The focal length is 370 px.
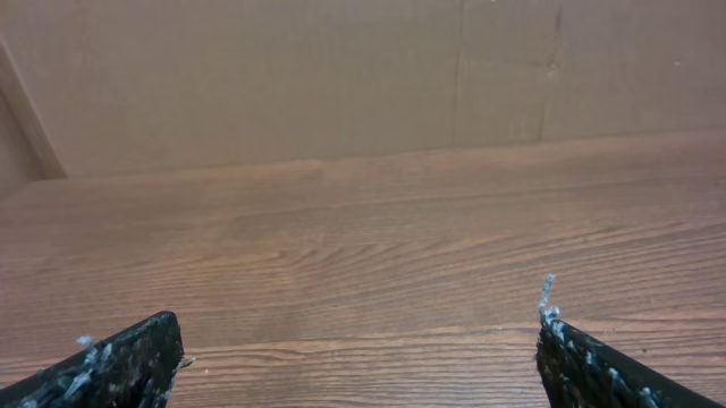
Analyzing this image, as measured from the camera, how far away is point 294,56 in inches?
21.23

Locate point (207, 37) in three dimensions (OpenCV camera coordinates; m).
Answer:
(-0.225, -0.240, 0.523)

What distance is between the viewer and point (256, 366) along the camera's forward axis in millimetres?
281

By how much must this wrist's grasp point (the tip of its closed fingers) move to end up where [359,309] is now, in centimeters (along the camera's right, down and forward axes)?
(-0.3, 5.8, 22.8)

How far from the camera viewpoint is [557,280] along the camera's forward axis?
0.335m

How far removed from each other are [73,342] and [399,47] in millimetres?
516

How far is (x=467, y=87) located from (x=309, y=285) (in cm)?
39.8

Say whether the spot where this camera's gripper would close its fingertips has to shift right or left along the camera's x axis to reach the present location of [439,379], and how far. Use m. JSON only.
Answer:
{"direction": "right", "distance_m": 0.055}

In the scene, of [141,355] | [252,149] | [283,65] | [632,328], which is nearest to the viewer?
[141,355]

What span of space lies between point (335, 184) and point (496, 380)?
0.346 meters

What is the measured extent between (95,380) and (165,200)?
20.94 inches

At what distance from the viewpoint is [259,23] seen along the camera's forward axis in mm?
517

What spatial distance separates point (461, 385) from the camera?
25.6 centimetres

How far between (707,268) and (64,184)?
87.2 centimetres

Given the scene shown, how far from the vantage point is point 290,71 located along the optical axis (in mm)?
549

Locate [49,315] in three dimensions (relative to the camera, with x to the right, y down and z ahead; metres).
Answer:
(-0.300, 0.105, 0.347)

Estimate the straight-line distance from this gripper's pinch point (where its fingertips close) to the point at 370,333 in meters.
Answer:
0.217

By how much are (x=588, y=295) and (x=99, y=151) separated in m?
0.708

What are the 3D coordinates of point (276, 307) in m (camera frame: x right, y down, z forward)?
(-0.080, 0.092, 0.334)

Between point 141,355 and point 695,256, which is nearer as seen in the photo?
point 141,355

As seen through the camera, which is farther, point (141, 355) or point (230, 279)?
point (230, 279)

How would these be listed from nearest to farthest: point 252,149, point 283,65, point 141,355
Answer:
1. point 141,355
2. point 283,65
3. point 252,149

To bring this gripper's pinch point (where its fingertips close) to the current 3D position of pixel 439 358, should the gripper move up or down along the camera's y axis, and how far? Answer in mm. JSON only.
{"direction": "down", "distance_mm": 81}

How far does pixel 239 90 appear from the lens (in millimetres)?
559

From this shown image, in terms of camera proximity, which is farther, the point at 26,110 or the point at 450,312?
the point at 26,110

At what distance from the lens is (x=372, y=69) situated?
553 millimetres

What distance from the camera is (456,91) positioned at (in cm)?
57.2
